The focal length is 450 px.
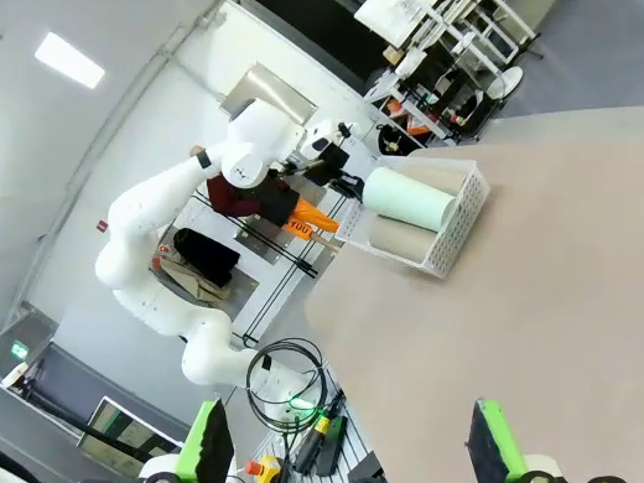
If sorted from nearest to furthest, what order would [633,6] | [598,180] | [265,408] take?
1. [598,180]
2. [265,408]
3. [633,6]

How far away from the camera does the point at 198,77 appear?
422.2 cm

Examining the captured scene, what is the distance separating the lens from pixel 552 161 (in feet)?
2.225

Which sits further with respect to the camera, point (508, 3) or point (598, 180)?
point (508, 3)

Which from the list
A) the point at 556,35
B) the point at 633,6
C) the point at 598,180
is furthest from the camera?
the point at 556,35

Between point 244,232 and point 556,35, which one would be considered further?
point 244,232

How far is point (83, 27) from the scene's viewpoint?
7.984 feet

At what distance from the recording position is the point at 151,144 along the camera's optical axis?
423.6 centimetres

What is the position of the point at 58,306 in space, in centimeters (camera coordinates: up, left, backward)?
(-63.6, 282.5, -423.4)

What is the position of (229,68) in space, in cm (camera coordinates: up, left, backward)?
(174.0, 93.4, -426.0)

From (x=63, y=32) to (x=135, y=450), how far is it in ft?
8.515

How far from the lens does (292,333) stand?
381.9 cm

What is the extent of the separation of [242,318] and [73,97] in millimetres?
2674

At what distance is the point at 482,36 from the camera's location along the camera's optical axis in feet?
10.325

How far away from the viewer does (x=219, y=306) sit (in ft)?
14.564

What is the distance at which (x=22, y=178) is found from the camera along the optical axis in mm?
2892

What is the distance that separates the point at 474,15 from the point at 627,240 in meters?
3.464

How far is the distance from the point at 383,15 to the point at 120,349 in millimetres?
4025

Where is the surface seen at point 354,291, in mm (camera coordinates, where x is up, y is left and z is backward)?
(-119, -78, -1064)

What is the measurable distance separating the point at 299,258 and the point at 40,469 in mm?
3037

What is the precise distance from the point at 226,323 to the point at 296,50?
12.646 feet

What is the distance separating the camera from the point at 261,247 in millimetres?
4442

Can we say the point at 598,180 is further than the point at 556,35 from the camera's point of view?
No
